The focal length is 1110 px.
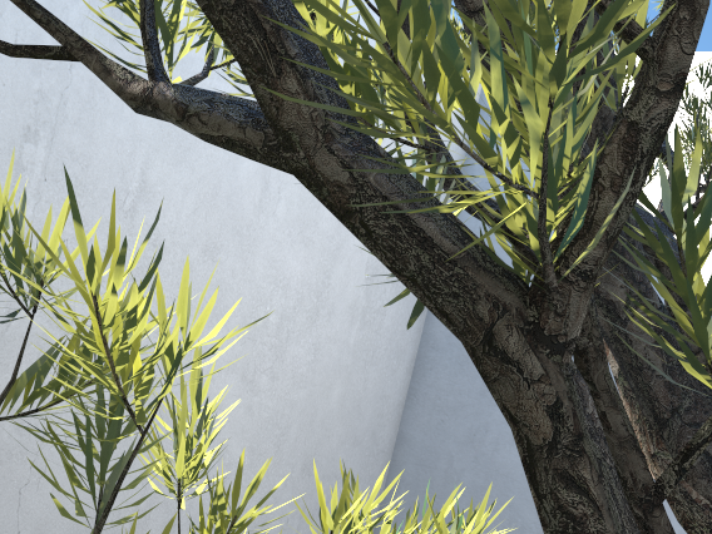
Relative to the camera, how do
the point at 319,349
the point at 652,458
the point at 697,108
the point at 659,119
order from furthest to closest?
the point at 319,349 → the point at 697,108 → the point at 652,458 → the point at 659,119

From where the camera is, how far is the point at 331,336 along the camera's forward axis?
4697 millimetres

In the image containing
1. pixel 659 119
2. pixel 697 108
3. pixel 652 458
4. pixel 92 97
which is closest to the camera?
pixel 659 119

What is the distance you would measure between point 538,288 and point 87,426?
120 mm

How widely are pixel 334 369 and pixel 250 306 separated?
0.64 m

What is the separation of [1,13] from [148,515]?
177 cm

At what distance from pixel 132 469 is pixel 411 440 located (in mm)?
1670

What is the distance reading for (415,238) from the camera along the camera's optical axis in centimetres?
21

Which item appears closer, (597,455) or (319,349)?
(597,455)

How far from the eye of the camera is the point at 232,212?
4.13 m

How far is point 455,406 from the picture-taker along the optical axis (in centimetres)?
506

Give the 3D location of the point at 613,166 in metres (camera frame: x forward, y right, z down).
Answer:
(0.21, 0.05, -0.02)

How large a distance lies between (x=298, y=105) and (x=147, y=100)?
58mm

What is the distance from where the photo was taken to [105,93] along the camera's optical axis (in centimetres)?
360

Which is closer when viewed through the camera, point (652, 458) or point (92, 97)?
point (652, 458)

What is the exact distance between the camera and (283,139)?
0.22 m

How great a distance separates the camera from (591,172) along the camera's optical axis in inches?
8.0

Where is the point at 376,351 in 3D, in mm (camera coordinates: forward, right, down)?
(4981, 93, 381)

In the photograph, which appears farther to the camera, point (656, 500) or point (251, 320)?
point (251, 320)

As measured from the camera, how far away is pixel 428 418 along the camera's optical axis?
513cm

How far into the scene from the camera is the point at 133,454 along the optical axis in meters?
0.26

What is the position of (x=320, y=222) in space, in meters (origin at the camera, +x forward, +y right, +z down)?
(4.55, -0.14, -0.18)

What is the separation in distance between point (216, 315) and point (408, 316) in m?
1.29
